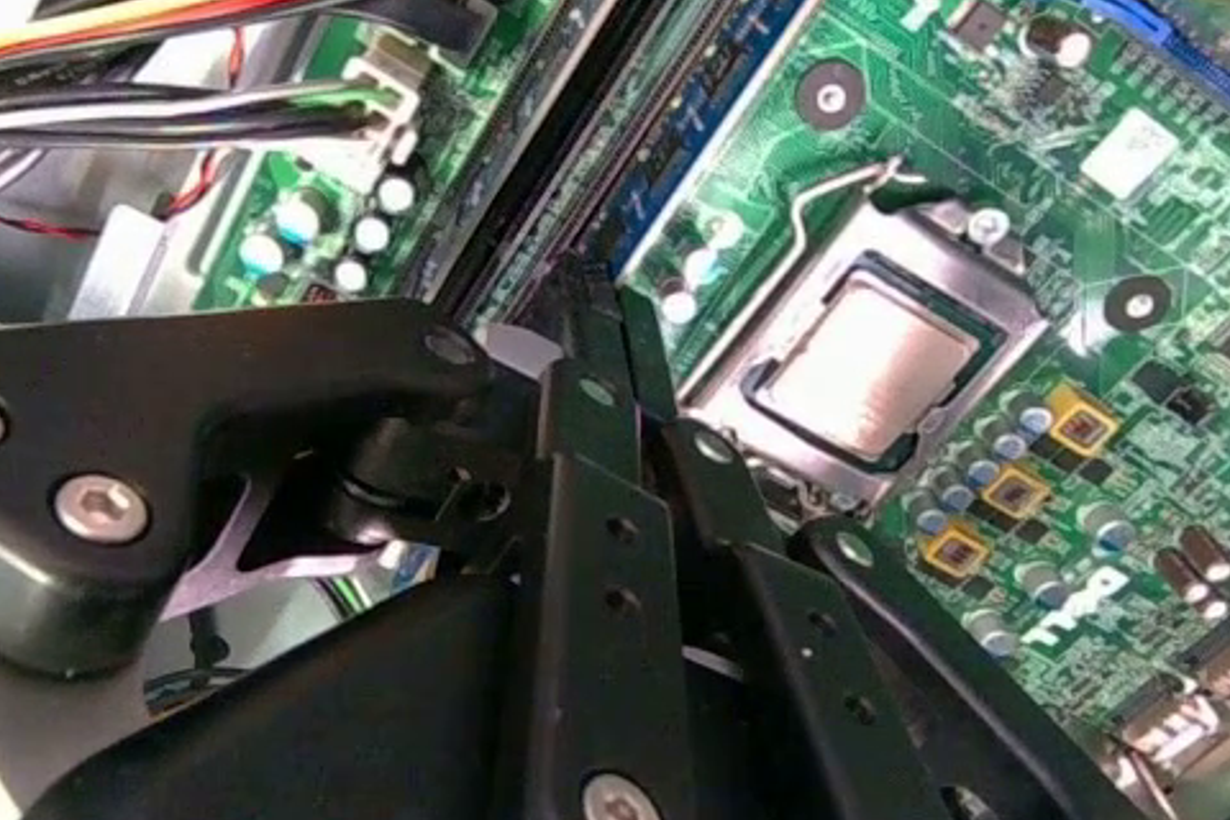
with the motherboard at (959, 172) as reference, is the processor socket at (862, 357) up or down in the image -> down
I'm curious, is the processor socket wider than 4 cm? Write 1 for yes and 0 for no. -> 1
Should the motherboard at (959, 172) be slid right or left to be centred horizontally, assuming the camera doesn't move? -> left
